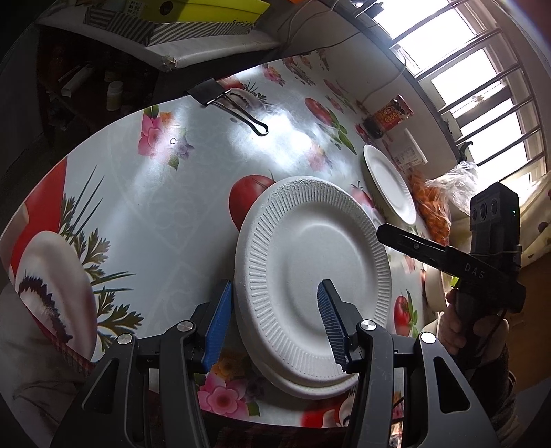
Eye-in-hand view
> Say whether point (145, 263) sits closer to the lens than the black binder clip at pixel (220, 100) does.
yes
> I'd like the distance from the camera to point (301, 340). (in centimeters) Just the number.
12.7
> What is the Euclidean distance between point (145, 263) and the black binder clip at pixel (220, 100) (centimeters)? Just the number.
18.2
